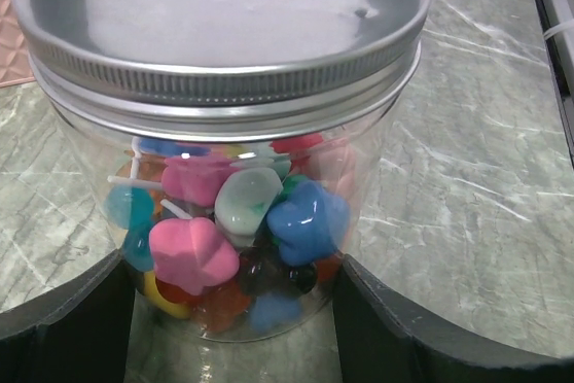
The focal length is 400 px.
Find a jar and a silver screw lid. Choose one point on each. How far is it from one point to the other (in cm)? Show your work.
Jar: pixel (222, 97), depth ≈ 6.0 cm
Silver screw lid: pixel (192, 53), depth ≈ 5.9 cm
Offset across the image ≈ 0.8 cm
Depth offset = 6.0 − 5.9 = 0.1 cm
Straight-line distance = √(offset across the image² + depth offset²) = √(0.8² + 0.1²) = 0.8 cm
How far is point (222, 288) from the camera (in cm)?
10.8
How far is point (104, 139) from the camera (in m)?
0.072
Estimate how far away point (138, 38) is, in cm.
6.2
